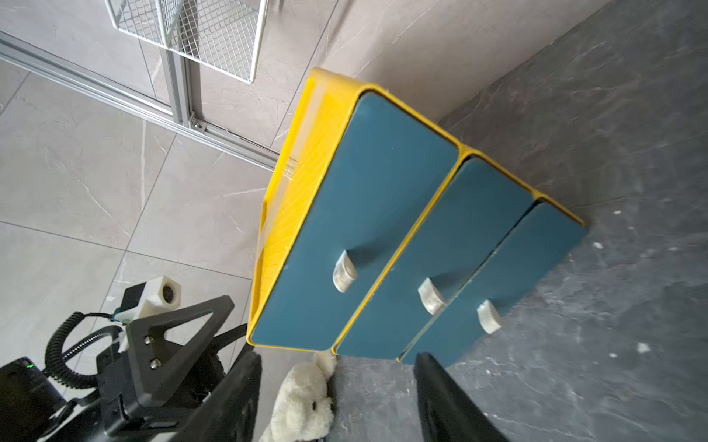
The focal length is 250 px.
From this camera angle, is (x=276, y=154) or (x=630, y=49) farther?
(x=276, y=154)

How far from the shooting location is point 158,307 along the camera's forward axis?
255 millimetres

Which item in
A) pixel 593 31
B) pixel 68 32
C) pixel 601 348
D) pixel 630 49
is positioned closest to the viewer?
pixel 601 348

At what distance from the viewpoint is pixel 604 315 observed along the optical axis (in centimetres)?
18.1

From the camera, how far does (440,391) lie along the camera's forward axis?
7.2 cm

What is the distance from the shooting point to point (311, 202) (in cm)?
13.6

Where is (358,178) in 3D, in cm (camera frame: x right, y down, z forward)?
(0.9, -2.2, 13.4)

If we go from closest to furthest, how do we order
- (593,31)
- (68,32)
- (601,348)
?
(601,348) < (593,31) < (68,32)

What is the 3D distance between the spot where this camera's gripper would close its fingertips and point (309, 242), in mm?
69

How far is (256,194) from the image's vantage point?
0.622 metres

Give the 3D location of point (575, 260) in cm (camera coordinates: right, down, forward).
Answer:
(19.4, 3.0, 20.5)

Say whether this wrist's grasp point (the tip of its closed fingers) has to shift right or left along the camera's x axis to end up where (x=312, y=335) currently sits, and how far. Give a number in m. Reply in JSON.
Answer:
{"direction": "left", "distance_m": 0.023}

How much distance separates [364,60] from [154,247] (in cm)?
51.8

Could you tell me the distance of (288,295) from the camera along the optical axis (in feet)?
0.547

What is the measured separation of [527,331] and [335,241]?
0.199 m

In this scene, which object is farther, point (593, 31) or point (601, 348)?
point (593, 31)

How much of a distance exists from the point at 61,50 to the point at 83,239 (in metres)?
0.325

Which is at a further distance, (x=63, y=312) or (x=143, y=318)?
(x=63, y=312)

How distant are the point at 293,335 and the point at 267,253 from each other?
0.065 metres

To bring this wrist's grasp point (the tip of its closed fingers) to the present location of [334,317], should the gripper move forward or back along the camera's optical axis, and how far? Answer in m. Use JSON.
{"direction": "forward", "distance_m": 0.093}

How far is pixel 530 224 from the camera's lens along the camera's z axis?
0.179 meters

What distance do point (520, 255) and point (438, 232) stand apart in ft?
0.274

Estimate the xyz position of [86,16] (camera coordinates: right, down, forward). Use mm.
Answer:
(-392, -296, 381)

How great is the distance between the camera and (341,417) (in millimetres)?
422

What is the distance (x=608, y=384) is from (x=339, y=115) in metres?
0.245

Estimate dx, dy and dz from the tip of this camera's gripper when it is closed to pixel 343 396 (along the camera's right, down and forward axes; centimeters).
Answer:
(0.4, 23.5, 33.8)

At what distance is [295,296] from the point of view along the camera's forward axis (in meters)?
0.169
